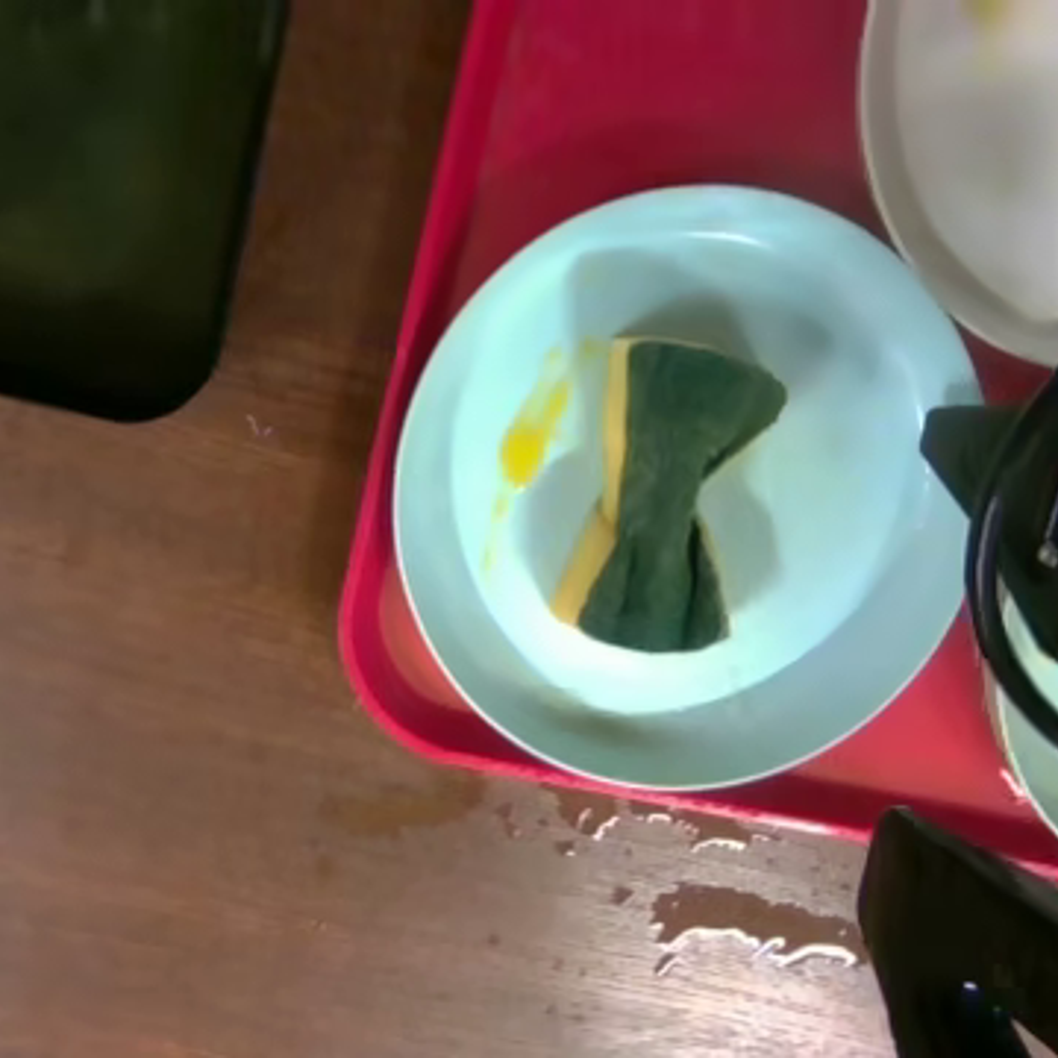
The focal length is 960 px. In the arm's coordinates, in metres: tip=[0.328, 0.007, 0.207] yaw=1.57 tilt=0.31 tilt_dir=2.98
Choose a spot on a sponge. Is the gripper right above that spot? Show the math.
Sponge: at (695, 401)
Going straight down, the gripper lands at: (359, 540)
Gap right in the image ≈ 0.098 m
Gap up in the image ≈ 0.045 m
Image right, in the arm's axes = (cos(yaw), sin(yaw)) = (cos(1.57), sin(1.57)) = (0.001, 1.000)
Image up, in the arm's axes = (-sin(yaw), cos(yaw)) = (-1.000, 0.001)
Move = gap right × image right + gap up × image up = 0.098 × (0.001, 1.000) + 0.045 × (-1.000, 0.001) = (-0.045, 0.098) m
Goal = tip + move = (0.328, 0.007) + (-0.045, 0.098) = (0.283, 0.105) m
Distance to move = √((-0.045)² + 0.098²) = 0.108 m
Lined up (within 0.02 m)? 0.108 ≥ 0.02, so no
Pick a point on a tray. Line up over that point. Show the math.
Tray: at (621, 98)
Going straight down, the gripper lands at: (359, 540)
Gap right in the image ≈ 0.079 m
Gap up in the image ≈ 0.137 m
Image right, in the arm's axes = (cos(yaw), sin(yaw)) = (cos(1.57), sin(1.57)) = (0.001, 1.000)
Image up, in the arm's axes = (-sin(yaw), cos(yaw)) = (-1.000, 0.001)
Move = gap right × image right + gap up × image up = 0.079 × (0.001, 1.000) + 0.137 × (-1.000, 0.001) = (-0.137, 0.079) m
Goal = tip + move = (0.328, 0.007) + (-0.137, 0.079) = (0.191, 0.086) m
Distance to move = √((-0.137)² + 0.079²) = 0.158 m
Lined up before the move (within 0.02 m)? 0.158 ≥ 0.02, so no
